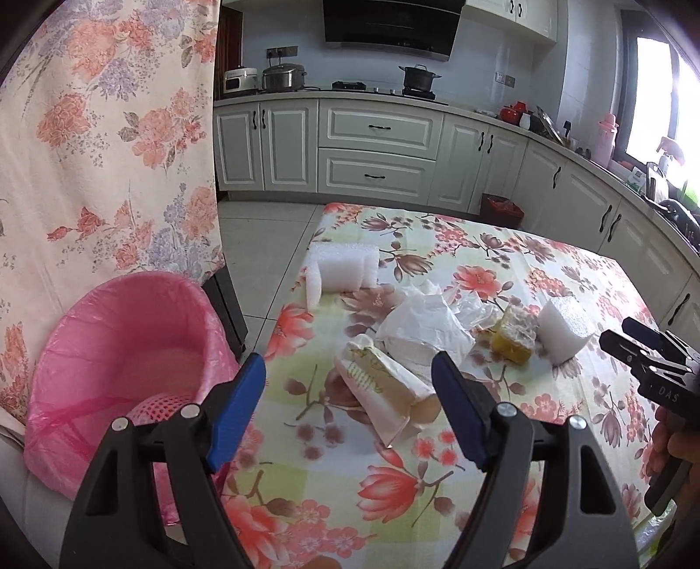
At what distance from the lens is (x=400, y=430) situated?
7.56 inches

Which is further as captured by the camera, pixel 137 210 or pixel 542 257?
pixel 542 257

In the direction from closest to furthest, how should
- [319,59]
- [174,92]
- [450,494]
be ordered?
[450,494] → [174,92] → [319,59]

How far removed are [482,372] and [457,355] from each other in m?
0.06

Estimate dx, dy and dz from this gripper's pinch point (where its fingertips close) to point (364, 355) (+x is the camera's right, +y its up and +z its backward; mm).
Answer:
(14, -23, -95)

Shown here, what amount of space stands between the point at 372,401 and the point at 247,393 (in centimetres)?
14.0

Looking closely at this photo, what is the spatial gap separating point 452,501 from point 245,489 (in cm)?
17.0

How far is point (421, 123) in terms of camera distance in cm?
132.5

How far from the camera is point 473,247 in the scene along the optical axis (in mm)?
428

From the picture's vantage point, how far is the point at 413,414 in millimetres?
206

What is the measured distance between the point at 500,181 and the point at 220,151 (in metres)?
1.90

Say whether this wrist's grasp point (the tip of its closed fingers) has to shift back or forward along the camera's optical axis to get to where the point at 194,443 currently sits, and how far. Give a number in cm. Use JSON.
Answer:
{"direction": "back", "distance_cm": 7.2}

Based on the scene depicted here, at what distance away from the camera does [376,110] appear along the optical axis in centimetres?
130.9

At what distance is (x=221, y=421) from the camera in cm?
7.1

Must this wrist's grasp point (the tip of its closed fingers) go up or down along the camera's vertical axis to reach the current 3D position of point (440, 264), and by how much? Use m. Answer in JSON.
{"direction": "up", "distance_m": 0.071}

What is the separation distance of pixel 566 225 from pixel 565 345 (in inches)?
44.98

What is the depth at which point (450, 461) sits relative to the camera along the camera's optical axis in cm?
18.8

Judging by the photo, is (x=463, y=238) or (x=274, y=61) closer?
(x=463, y=238)

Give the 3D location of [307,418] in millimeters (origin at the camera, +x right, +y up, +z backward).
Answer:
(-36, -115, -217)

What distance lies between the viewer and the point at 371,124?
1.37 metres

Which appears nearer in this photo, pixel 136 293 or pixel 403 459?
pixel 403 459

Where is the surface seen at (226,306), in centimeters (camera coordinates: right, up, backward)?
(-37.0, -5.4, -76.4)

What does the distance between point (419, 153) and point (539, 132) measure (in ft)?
2.75

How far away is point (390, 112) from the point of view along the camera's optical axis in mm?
1310

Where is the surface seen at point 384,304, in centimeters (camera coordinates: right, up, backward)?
(4.4, -2.0, -32.1)

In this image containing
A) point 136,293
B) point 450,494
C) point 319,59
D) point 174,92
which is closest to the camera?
point 450,494

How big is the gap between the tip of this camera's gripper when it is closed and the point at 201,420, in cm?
7.7
